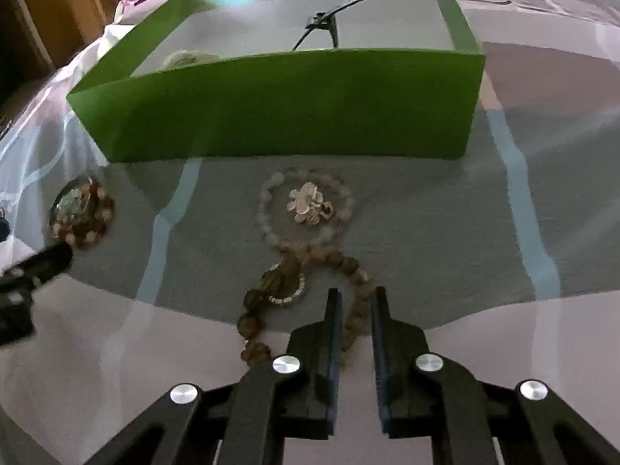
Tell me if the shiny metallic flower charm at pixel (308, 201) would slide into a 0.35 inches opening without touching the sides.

No

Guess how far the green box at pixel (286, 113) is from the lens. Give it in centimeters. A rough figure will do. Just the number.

18

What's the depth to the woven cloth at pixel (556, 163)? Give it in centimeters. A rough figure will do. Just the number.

20

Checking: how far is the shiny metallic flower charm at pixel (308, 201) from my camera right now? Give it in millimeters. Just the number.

174

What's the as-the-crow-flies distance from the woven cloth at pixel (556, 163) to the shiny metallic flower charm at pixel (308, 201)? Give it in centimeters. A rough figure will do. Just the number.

16

